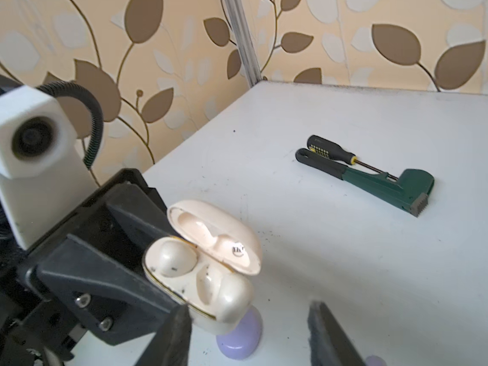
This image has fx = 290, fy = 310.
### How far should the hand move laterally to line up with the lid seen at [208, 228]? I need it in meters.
Left by 0.019 m.

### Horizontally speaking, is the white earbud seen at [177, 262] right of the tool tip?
No.

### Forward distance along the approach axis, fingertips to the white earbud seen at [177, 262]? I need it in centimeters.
3.7 cm.

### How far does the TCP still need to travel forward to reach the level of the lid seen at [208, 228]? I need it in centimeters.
5.1 cm.

